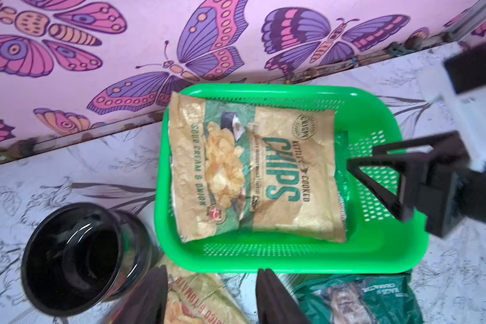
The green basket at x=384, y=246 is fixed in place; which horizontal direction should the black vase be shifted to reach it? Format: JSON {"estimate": "right"}
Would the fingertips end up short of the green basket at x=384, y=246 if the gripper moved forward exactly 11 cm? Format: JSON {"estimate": true}
